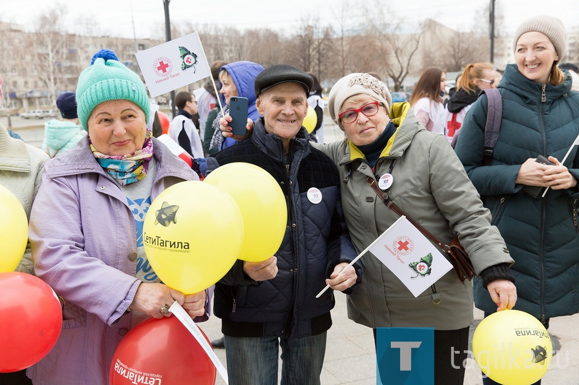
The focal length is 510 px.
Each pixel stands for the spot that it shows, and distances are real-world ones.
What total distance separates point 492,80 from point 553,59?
3286 millimetres

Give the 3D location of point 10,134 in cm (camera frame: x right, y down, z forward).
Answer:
(-144, -30, 263)

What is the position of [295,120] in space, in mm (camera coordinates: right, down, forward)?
(29, -381, 2693)

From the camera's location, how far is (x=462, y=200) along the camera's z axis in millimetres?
2572

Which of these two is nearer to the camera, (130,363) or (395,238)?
(130,363)

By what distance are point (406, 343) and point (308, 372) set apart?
0.56 m

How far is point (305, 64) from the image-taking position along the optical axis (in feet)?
114

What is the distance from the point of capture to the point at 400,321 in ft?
9.10

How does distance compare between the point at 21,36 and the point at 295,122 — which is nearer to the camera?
the point at 295,122

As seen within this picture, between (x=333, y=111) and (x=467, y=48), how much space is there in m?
63.0

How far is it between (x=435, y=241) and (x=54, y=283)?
181 centimetres

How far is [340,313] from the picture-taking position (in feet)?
17.6

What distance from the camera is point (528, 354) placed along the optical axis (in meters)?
2.26

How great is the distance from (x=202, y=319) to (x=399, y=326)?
111 cm

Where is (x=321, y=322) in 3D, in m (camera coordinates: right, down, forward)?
(0.18, 0.71, 2.78)

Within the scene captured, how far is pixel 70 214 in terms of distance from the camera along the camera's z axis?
6.87 ft

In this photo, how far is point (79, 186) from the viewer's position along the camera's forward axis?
7.07ft

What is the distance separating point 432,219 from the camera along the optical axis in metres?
2.69

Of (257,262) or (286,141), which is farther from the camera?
(286,141)

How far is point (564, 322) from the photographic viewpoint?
16.1ft

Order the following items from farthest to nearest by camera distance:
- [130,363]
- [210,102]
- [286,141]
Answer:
[210,102] → [286,141] → [130,363]

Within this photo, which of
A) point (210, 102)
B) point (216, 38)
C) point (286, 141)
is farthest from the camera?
point (216, 38)

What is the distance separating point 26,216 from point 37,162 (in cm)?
31
